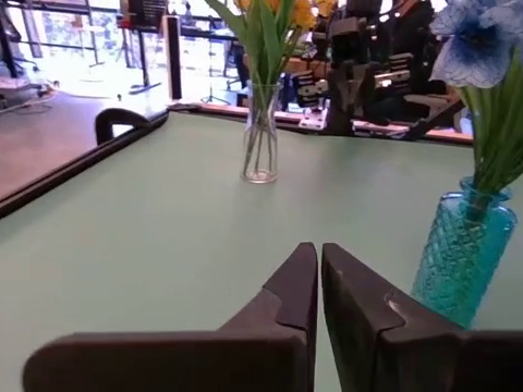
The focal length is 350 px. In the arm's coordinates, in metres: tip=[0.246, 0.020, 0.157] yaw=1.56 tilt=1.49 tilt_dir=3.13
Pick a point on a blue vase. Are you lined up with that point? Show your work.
Blue vase: pixel (474, 223)
Spot straight below the gripper: below the picture
Error right in the picture ≈ 0.124 m
Error up in the picture ≈ 0.124 m
Picture right, in the arm's axes = (cos(yaw), sin(yaw)) = (cos(1.56), sin(1.56)) = (0.011, 1.000)
Picture up, in the arm's axes = (-sin(yaw), cos(yaw)) = (-1.000, 0.011)
Move = error right × picture right + error up × picture up = 0.124 × (0.011, 1.000) + 0.124 × (-1.000, 0.011) = (-0.123, 0.125) m
Target = tip + move = (0.246, 0.020) + (-0.123, 0.125) = (0.123, 0.145) m
Length of the move = √((-0.123)² + 0.125²) = 0.175 m
Lined up (within 0.02 m)? 0.175 ≥ 0.02, so no
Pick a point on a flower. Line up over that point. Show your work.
Flower: pixel (472, 63)
Spot straight below the gripper: below the picture
Error right in the picture ≈ 0.083 m
Error up in the picture ≈ 0.108 m
Picture right, in the arm's axes = (cos(yaw), sin(yaw)) = (cos(1.56), sin(1.56)) = (0.011, 1.000)
Picture up, in the arm's axes = (-sin(yaw), cos(yaw)) = (-1.000, 0.011)
Move = error right × picture right + error up × picture up = 0.083 × (0.011, 1.000) + 0.108 × (-1.000, 0.011) = (-0.107, 0.084) m
Target = tip + move = (0.246, 0.020) + (-0.107, 0.084) = (0.139, 0.104) m
Length of the move = √((-0.107)² + 0.084²) = 0.136 m
Lined up to begin with (within 0.02 m)? 0.136 ≥ 0.02, so no
